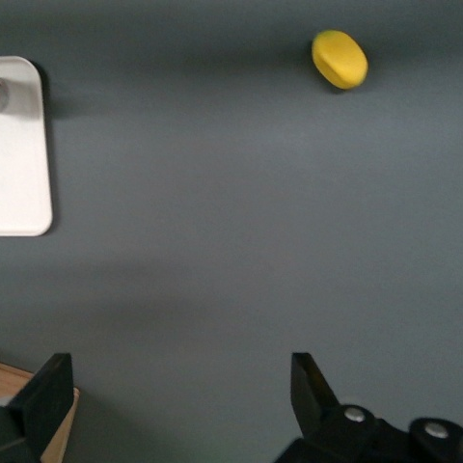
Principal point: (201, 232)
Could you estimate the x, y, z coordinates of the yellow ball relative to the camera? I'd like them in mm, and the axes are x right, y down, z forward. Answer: [179, -226, 479]
